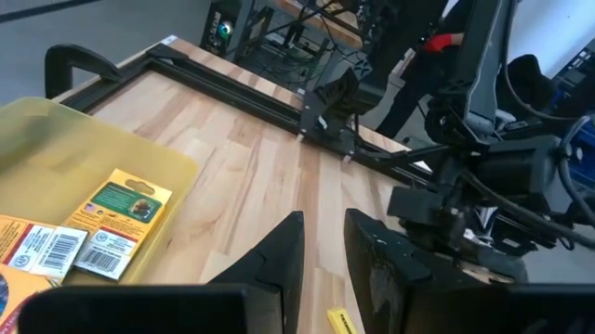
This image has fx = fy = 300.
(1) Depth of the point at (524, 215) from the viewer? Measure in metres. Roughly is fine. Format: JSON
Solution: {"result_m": 0.30}
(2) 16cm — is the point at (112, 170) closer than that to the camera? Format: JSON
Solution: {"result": false}
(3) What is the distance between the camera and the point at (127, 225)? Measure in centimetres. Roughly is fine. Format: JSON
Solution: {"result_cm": 31}
